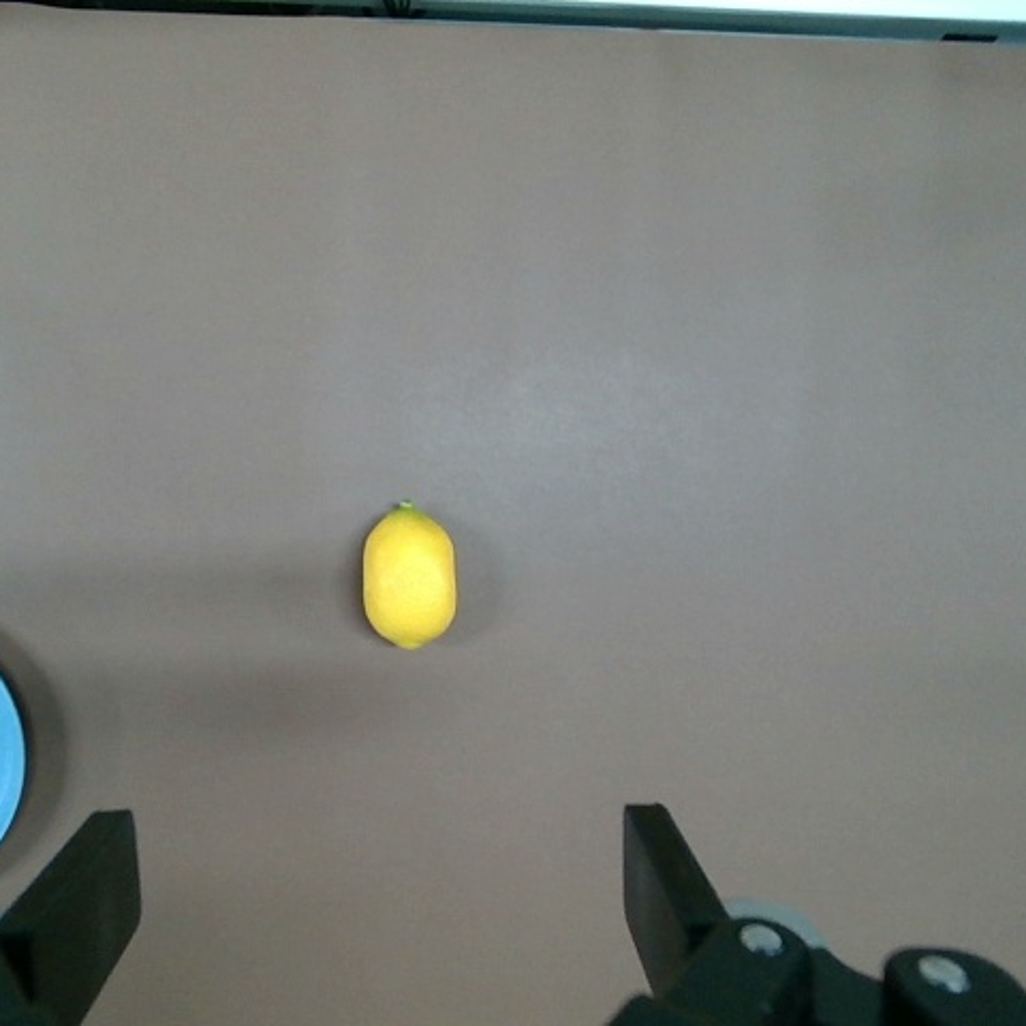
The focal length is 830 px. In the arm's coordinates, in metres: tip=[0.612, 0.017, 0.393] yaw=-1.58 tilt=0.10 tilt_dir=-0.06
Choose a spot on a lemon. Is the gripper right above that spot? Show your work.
Lemon: at (409, 576)
Where the gripper would land: (411, 604)
Error right in the image ≈ -0.001 m
Error up in the image ≈ 0.018 m
Image right, in the arm's axes = (cos(yaw), sin(yaw)) = (cos(-1.58), sin(-1.58)) = (-0.009, -1.000)
Image up, in the arm's axes = (-sin(yaw), cos(yaw)) = (1.000, -0.009)
Move = error right * image right + error up * image up = -0.001 * (-0.009, -1.000) + 0.018 * (1.000, -0.009) = (0.018, 0.001) m
Target = tip + move = (0.612, 0.017) + (0.018, 0.001) = (0.630, 0.018) m
Length of the move = sqrt(0.018^2 + 0.001^2) = 0.018 m
Lined up (within 0.02 m)? 0.018 < 0.02, so yes
